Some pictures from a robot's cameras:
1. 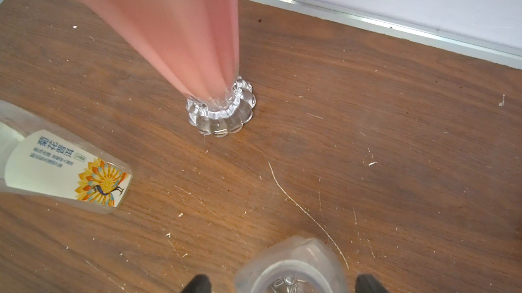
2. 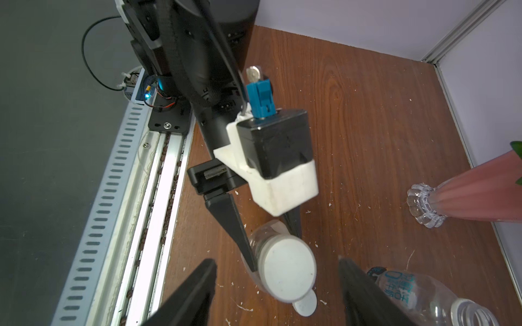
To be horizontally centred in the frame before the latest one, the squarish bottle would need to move right.
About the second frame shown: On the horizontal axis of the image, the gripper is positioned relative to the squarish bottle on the left.
